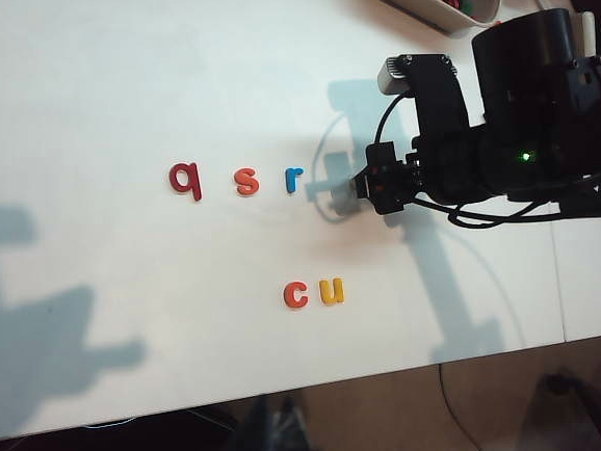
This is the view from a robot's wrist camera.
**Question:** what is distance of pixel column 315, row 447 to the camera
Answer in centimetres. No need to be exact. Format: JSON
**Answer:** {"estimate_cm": 119}

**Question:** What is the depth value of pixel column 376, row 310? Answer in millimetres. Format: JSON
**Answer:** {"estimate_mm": 468}

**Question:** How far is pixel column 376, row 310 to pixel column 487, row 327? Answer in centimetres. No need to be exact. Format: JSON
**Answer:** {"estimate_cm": 15}

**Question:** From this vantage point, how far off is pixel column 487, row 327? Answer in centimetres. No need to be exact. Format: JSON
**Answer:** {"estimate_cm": 53}

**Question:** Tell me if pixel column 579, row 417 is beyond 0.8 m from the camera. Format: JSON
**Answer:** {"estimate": true}

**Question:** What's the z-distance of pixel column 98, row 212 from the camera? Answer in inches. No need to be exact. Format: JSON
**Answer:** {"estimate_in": 15}

